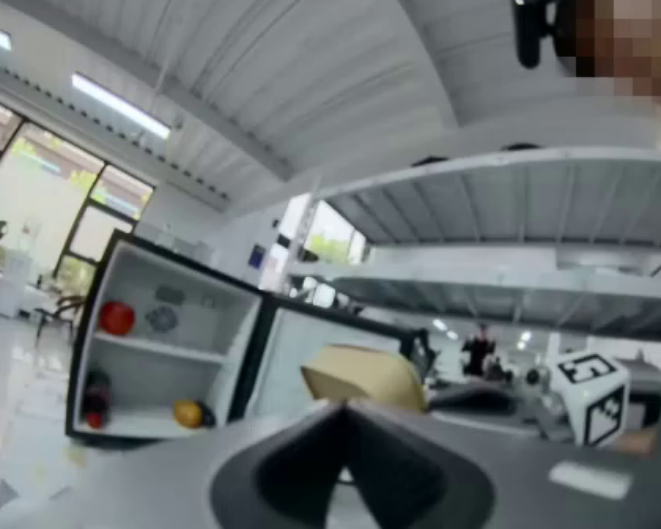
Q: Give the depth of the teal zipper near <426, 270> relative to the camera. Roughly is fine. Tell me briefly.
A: This photo doesn't show any teal zipper.
